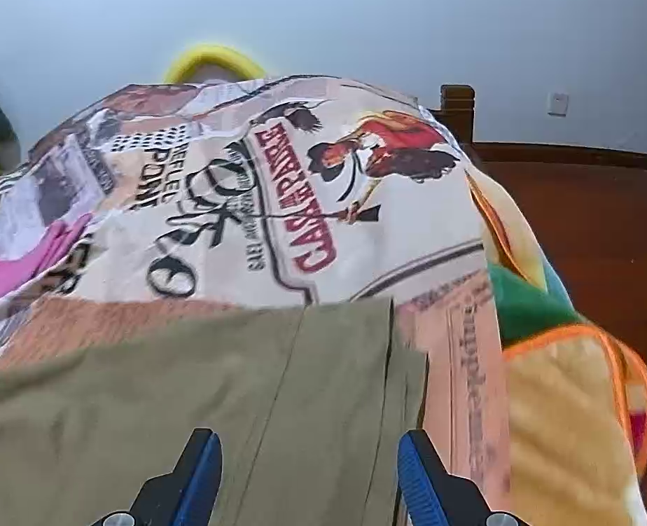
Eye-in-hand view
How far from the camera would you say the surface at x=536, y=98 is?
Around 1441 millimetres.

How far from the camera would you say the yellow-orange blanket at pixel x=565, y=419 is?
Around 218 millimetres.

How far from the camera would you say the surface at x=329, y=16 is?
Around 1277 millimetres.

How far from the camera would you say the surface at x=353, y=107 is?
Around 507 millimetres.

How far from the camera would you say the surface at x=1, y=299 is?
Around 346 millimetres.

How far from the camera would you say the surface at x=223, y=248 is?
Around 370 millimetres.

